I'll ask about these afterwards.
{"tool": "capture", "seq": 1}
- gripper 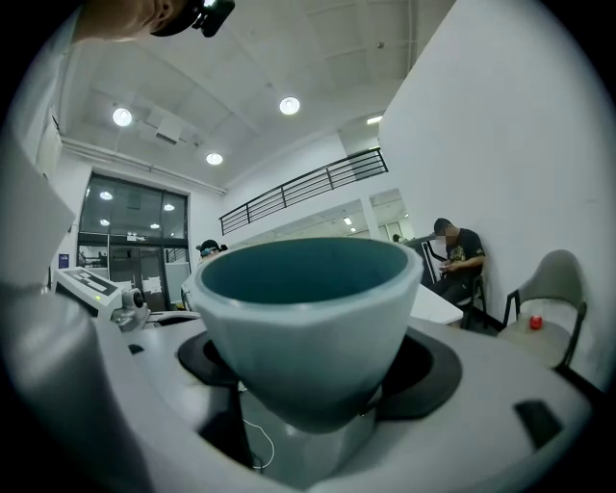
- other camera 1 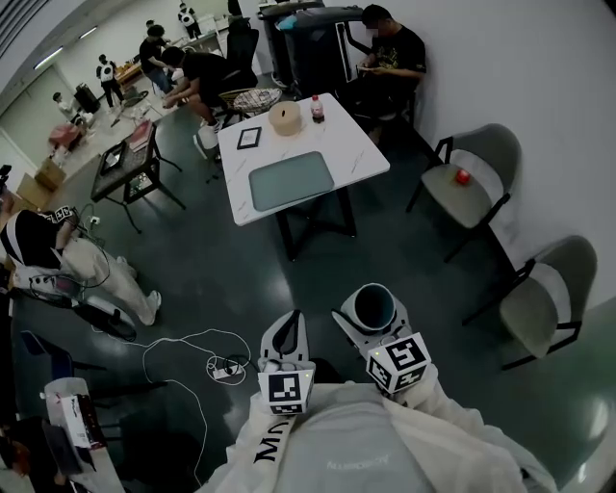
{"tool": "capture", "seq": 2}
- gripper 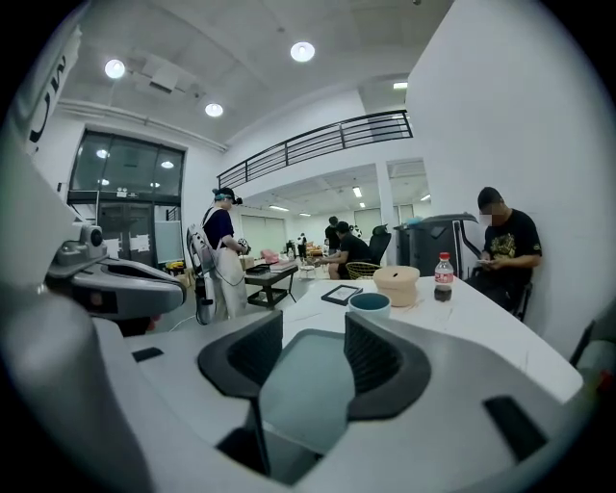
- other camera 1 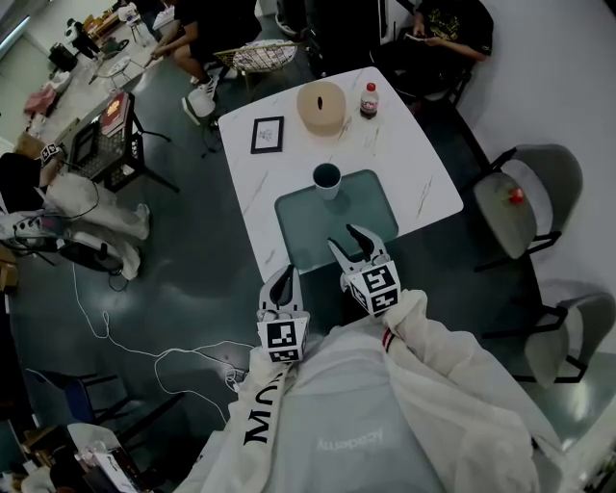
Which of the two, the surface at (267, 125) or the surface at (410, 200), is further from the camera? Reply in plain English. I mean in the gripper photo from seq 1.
Comparing the surface at (267, 125) with the surface at (410, 200), the object at greater depth is the surface at (267, 125).
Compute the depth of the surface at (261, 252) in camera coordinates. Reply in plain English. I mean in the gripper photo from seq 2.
The camera's distance to the surface at (261, 252) comes out to 23 feet.
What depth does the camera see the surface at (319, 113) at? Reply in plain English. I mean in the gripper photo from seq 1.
Seen from the camera, the surface at (319, 113) lies at a depth of 12 feet.
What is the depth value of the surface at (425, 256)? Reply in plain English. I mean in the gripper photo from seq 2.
The z-distance from the camera to the surface at (425, 256) is 4 feet.
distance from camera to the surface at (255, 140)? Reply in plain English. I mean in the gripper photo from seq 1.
The z-distance from the camera to the surface at (255, 140) is 14 feet.
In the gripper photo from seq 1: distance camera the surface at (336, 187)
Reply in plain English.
The camera is separated from the surface at (336, 187) by 12 feet.
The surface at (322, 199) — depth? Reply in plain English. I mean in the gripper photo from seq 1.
Measured from the camera, the surface at (322, 199) is 13 feet away.
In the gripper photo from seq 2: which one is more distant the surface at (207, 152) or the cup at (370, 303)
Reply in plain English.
Between the surface at (207, 152) and the cup at (370, 303), the more distant from the lens is the surface at (207, 152).
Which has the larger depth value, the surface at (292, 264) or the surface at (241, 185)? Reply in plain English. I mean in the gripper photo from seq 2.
Of the surface at (292, 264) and the surface at (241, 185), the camera is farther from the surface at (241, 185).
